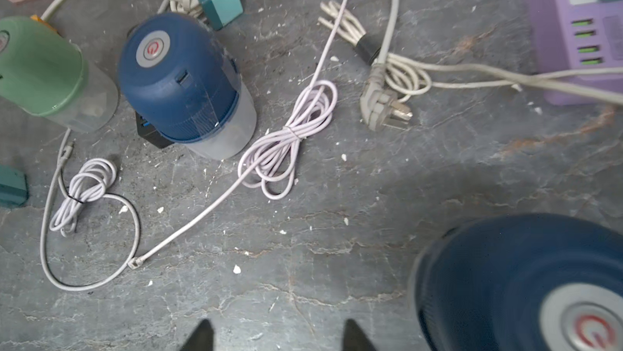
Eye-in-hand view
How much reach is still needed along the approach axis to get level with the mint green grinder at (x=29, y=68)?
21.0 cm.
Left or right of the gripper: the mint green grinder at (x=29, y=68)?
Left.
